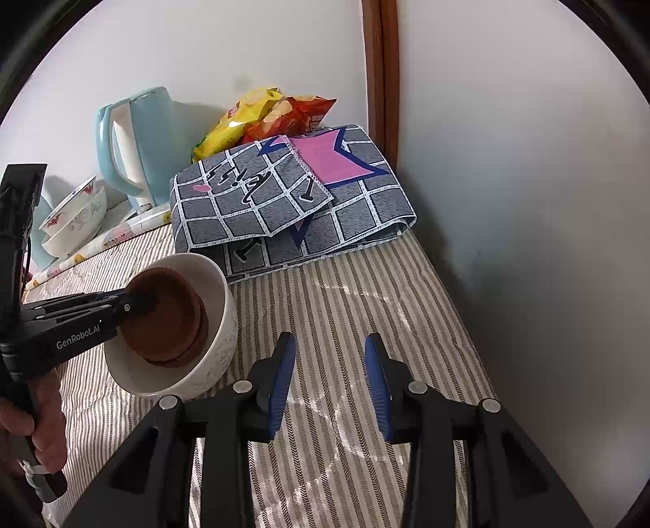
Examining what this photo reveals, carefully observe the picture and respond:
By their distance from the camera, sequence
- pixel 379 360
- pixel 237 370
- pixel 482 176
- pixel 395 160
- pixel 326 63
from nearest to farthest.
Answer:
pixel 379 360
pixel 237 370
pixel 482 176
pixel 326 63
pixel 395 160

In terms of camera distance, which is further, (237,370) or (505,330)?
(505,330)

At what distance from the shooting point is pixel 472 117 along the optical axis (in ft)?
0.749

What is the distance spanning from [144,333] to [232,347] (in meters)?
0.071

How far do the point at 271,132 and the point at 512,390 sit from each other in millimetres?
479

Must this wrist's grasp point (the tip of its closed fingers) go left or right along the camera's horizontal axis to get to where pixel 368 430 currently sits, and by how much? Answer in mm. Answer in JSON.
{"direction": "right", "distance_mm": 25}

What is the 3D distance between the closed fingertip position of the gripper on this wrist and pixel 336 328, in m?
0.072

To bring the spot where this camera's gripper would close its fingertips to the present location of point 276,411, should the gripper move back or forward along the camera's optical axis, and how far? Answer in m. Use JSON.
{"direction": "back", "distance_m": 0.055}

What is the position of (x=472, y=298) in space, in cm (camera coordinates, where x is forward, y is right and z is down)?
(34.8, 22.4, 3.5)

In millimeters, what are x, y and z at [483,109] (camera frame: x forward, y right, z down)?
(203, 179, -196)

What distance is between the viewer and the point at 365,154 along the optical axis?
268 millimetres

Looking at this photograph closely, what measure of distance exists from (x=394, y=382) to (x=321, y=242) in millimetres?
186

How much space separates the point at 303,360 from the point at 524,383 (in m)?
0.287

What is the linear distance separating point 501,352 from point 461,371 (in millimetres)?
187

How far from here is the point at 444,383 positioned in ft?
0.535

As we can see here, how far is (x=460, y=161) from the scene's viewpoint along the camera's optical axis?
290 millimetres

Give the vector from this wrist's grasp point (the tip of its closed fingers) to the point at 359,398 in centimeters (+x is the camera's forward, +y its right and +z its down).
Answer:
(3.5, 2.0, 5.1)

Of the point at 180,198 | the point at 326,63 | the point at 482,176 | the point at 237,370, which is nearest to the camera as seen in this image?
the point at 237,370

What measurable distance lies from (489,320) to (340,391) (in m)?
0.266

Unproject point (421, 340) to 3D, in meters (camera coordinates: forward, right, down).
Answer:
(0.189, 0.074, 0.052)

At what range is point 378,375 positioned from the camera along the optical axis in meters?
0.089

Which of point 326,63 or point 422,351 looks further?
point 326,63

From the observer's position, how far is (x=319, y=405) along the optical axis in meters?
0.162

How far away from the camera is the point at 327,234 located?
0.250 metres

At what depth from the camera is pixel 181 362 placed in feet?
0.502

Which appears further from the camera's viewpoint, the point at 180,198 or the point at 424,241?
the point at 424,241

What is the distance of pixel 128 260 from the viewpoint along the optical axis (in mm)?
278
